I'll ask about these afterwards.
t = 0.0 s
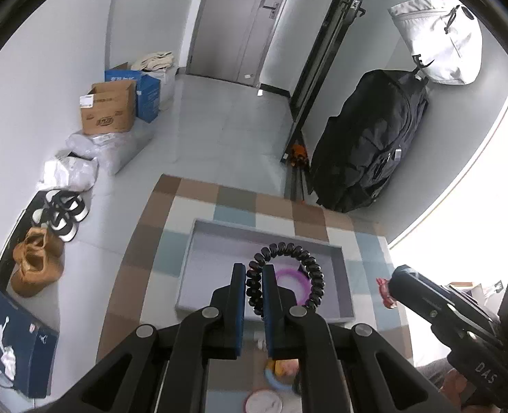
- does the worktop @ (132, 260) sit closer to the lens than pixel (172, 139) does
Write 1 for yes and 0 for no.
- 1
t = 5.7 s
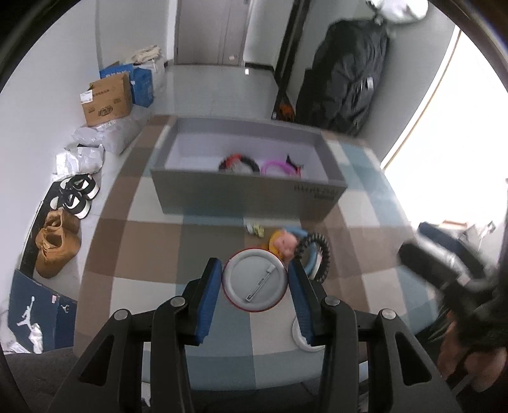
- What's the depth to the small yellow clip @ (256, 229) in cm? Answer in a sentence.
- The small yellow clip @ (256, 229) sits 19.3 centimeters from the camera.
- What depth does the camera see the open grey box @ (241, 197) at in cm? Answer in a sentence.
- Relative to the camera, the open grey box @ (241, 197) sits at a depth of 17.7 centimeters.
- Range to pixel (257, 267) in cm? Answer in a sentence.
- The distance between the camera and pixel (257, 267) comes out to 11.9 centimeters.
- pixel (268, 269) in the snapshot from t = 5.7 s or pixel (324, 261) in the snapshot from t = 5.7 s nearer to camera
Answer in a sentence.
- Between pixel (268, 269) in the snapshot from t = 5.7 s and pixel (324, 261) in the snapshot from t = 5.7 s, the lens is nearest to pixel (268, 269) in the snapshot from t = 5.7 s.
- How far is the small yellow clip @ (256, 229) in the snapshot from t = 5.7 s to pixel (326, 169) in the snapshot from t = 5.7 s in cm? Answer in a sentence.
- As the crow flies, the small yellow clip @ (256, 229) in the snapshot from t = 5.7 s to pixel (326, 169) in the snapshot from t = 5.7 s is 10.7 centimeters.
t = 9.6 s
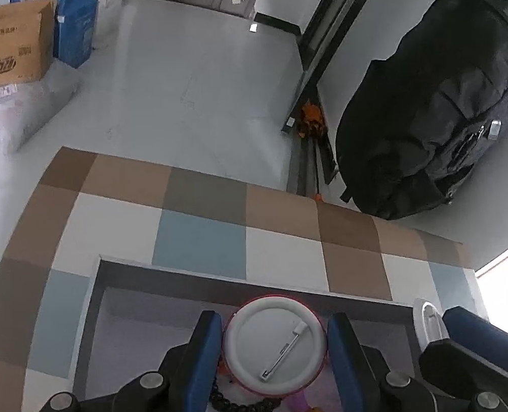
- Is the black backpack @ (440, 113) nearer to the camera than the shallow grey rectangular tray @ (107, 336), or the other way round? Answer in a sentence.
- For the shallow grey rectangular tray @ (107, 336) versus the black backpack @ (440, 113), closer to the camera is the shallow grey rectangular tray.
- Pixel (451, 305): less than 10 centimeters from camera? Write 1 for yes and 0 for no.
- 0
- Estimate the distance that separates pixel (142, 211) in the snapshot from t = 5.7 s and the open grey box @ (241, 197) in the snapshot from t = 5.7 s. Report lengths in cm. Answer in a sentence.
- Measured point to point, pixel (142, 211) in the snapshot from t = 5.7 s and the open grey box @ (241, 197) in the snapshot from t = 5.7 s are 11.0 centimeters apart.
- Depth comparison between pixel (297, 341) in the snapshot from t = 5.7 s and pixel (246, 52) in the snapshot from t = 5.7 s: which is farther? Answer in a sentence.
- Between pixel (297, 341) in the snapshot from t = 5.7 s and pixel (246, 52) in the snapshot from t = 5.7 s, the more distant from the lens is pixel (246, 52) in the snapshot from t = 5.7 s.
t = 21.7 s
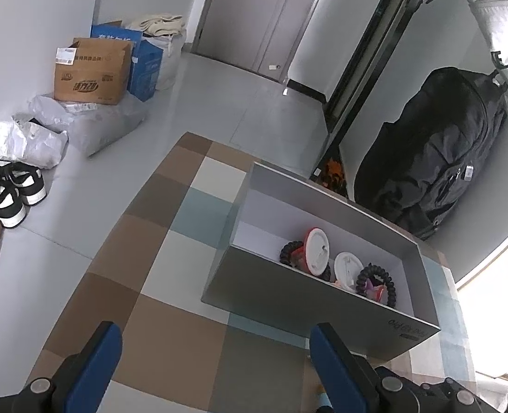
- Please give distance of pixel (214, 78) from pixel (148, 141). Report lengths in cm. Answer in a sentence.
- From pixel (214, 78) to pixel (148, 141) it is 108.4 centimeters.
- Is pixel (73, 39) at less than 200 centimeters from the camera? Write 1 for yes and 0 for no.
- 1
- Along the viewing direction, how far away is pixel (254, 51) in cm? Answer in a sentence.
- The range from the camera to pixel (254, 51) is 223.3 centimeters.
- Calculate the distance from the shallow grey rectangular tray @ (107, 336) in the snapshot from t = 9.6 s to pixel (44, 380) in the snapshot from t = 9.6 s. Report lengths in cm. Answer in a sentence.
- The 3D distance between the shallow grey rectangular tray @ (107, 336) in the snapshot from t = 9.6 s and pixel (44, 380) in the snapshot from t = 9.6 s comes to 4.6 centimeters.
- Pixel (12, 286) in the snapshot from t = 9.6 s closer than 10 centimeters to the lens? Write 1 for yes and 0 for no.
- 0
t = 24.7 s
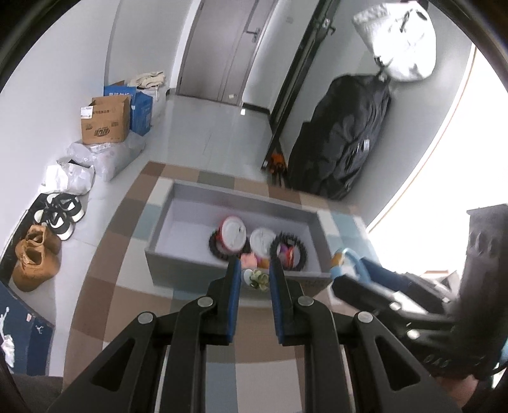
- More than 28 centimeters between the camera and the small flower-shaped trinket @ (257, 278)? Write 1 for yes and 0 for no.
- 0
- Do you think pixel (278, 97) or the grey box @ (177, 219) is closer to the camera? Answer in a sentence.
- Between pixel (278, 97) and the grey box @ (177, 219), the one that comes first in depth is the grey box @ (177, 219).
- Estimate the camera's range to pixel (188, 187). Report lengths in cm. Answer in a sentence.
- From where the picture was taken, pixel (188, 187) is about 20.8 centimeters away.
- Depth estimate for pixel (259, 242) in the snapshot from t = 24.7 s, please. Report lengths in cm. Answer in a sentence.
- From where the picture was taken, pixel (259, 242) in the snapshot from t = 24.7 s is about 23.9 centimeters away.
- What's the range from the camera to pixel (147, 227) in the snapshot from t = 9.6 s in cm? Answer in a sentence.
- Relative to the camera, pixel (147, 227) in the snapshot from t = 9.6 s sits at a depth of 20.3 centimeters.
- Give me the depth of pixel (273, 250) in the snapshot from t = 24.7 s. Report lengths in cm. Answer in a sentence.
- The camera is separated from pixel (273, 250) in the snapshot from t = 24.7 s by 23.1 centimeters.
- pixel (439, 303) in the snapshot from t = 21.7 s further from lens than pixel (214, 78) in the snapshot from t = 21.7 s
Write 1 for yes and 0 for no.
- 0
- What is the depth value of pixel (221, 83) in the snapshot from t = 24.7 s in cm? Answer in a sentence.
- Pixel (221, 83) in the snapshot from t = 24.7 s has a depth from the camera of 196.7 centimeters.
